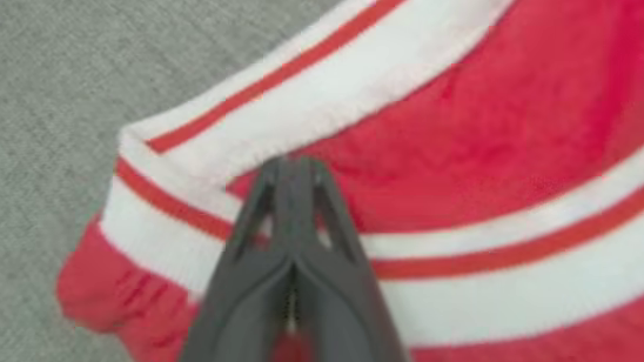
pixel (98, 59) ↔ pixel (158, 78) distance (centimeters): 2.0
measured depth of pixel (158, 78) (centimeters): 14.3
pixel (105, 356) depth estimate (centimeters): 12.3
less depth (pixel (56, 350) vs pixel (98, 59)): pixel (56, 350)
